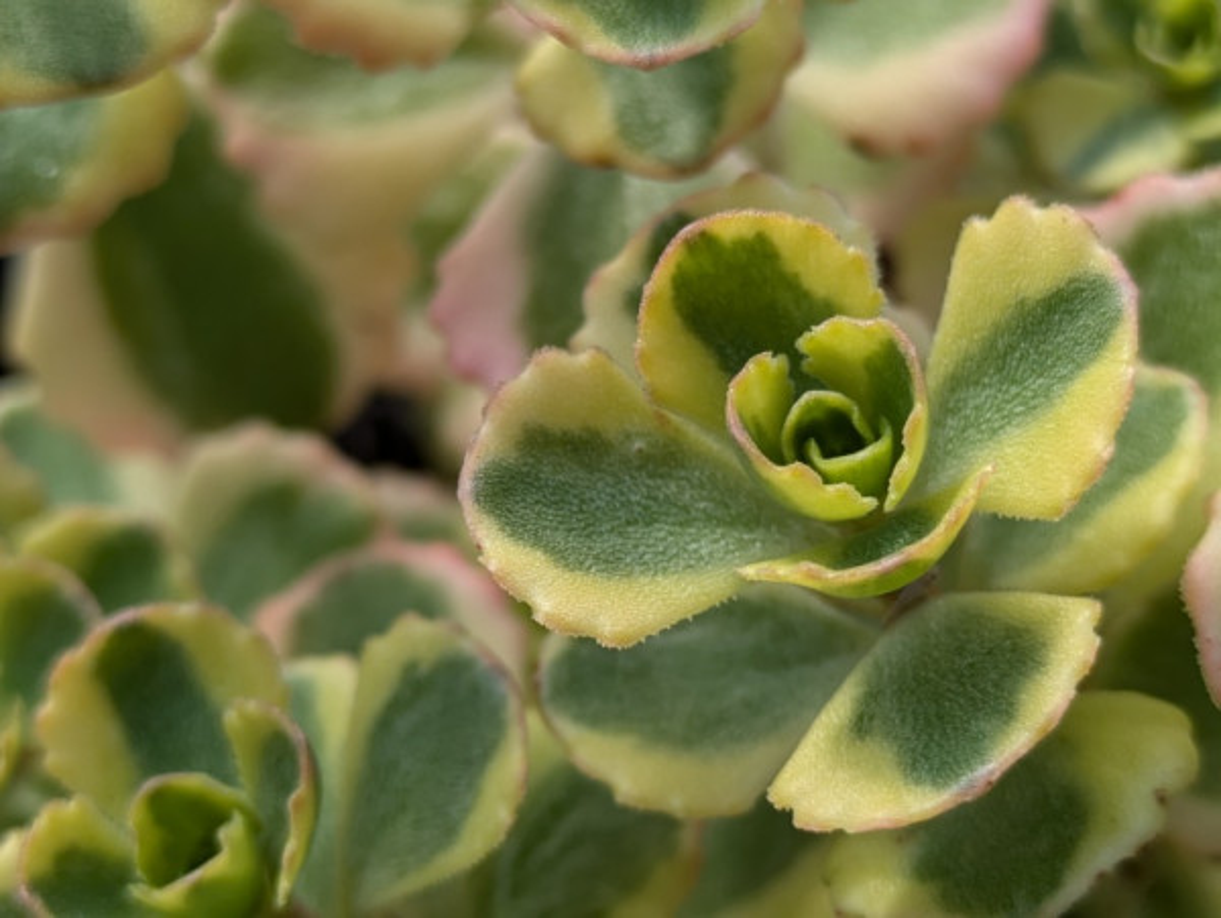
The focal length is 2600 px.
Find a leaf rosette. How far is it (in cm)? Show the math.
Position in the image: (802, 420)
Endpoints: (473, 524), (1132, 316)
Size in the image = √((1132 − 473)² + (524 − 316)²) = 691 px
Physical size ≈ 3.7 cm
Distance from the camera = focal length × physical size / size in the image = 2600 × 3.7 / 691 = 13.9 cm
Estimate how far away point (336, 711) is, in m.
0.17
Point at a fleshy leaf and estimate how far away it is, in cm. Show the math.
Position in the image: (611, 505)
Endpoints: (481, 432), (782, 554)
Size in the image = √((782 − 481)² + (554 − 432)²) = 325 px
Physical size ≈ 1.8 cm
Distance from the camera = focal length × physical size / size in the image = 2600 × 1.8 / 325 = 14.4 cm
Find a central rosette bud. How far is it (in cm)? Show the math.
Position in the image: (833, 418)
Endpoints: (774, 491), (904, 336)
Size in the image = √((904 − 774)² + (491 − 336)²) = 202 px
Physical size ≈ 1.1 cm
Distance from the camera = focal length × physical size / size in the image = 2600 × 1.1 / 202 = 14.2 cm
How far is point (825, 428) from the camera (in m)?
0.14
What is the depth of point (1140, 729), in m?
0.14
